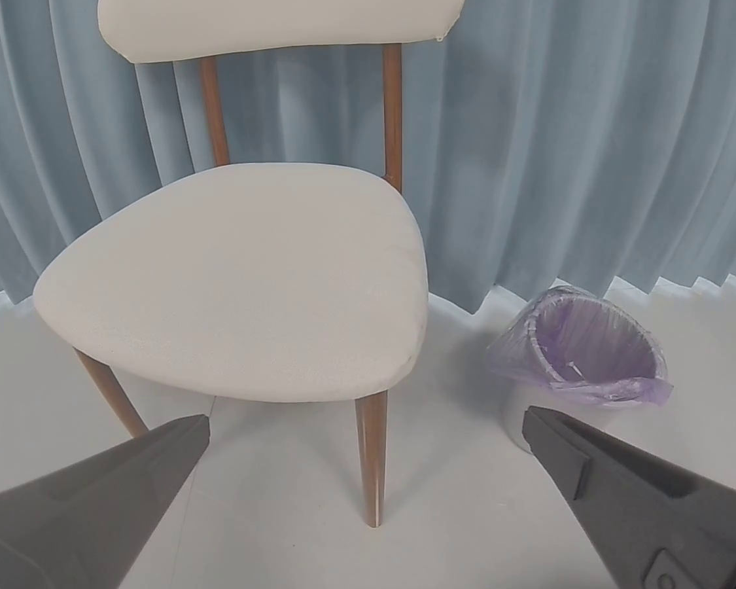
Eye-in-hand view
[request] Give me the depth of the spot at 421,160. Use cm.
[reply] The camera is 62.0 centimeters from the spot at 421,160.
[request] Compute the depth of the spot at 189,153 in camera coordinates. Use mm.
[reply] 542 millimeters.
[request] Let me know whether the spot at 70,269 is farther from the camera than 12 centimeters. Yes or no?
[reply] Yes.
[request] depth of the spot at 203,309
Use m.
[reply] Approximately 0.258 meters.
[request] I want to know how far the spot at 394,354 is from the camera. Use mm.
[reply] I'd say 237 millimeters.
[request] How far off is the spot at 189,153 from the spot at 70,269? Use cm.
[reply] 35.1 centimeters or so.
